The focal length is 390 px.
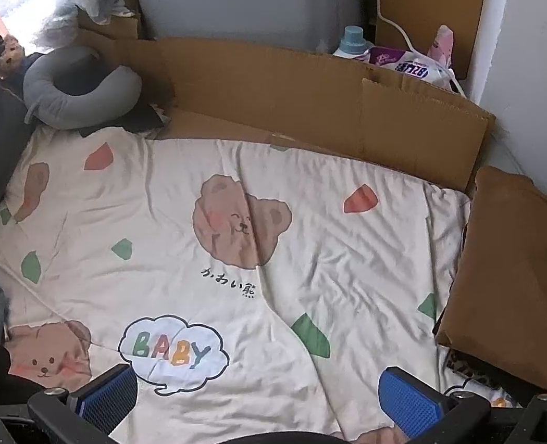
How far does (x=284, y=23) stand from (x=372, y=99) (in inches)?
9.87

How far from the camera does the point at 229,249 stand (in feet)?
2.280

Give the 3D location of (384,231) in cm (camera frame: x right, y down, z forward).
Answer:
(20.0, 1.4, 68.9)

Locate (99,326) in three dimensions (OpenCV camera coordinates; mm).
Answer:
(-313, 178, 632)

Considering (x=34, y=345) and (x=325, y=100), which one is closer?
(x=34, y=345)

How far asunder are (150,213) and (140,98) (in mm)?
377

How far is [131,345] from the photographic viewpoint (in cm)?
60.7

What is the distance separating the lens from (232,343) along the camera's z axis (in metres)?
0.589

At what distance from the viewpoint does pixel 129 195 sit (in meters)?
0.798

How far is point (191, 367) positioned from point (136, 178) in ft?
1.467

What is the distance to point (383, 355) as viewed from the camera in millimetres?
551

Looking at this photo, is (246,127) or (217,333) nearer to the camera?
(217,333)

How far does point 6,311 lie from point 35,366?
0.163 metres

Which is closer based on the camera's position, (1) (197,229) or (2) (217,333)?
(2) (217,333)

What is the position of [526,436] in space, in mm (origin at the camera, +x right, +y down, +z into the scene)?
(55, 43, 61)

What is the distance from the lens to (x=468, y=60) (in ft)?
2.676

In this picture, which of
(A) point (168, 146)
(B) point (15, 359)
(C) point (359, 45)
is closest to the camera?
(B) point (15, 359)

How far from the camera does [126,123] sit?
907mm

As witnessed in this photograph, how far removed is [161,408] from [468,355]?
1.584 ft

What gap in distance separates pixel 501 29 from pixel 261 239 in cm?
55.1

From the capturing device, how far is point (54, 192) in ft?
2.662

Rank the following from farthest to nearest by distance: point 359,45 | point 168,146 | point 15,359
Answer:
point 168,146 > point 359,45 > point 15,359

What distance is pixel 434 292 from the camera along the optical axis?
0.598 metres
